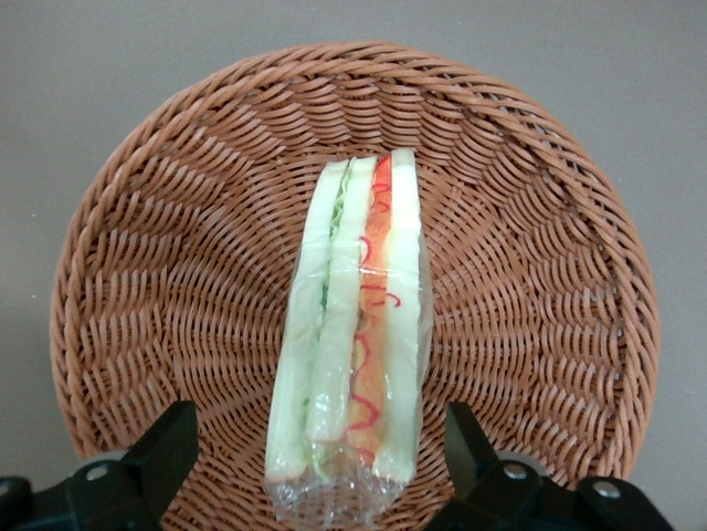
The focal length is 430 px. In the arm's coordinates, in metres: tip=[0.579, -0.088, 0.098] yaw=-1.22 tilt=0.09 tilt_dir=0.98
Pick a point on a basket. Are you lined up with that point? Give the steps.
Basket: at (182, 246)
Going straight down, the gripper lands at: (324, 408)
Offset right in the picture ≈ -0.091 m
Offset up in the picture ≈ 0.060 m
Picture right, in the arm's axes = (cos(yaw), sin(yaw)) = (cos(-1.22), sin(-1.22)) = (0.344, -0.939)
Picture up, in the arm's axes = (-sin(yaw), cos(yaw)) = (0.939, 0.344)
Move = offset right · picture right + offset up · picture up = -0.091 · (0.344, -0.939) + 0.060 · (0.939, 0.344) = (0.025, 0.106) m
Goal = tip + move = (0.579, -0.088) + (0.025, 0.106) = (0.604, 0.018) m
Length of the move = √(0.025² + 0.106²) = 0.109 m
Lined up (within 0.02 m)? 0.109 ≥ 0.02, so no
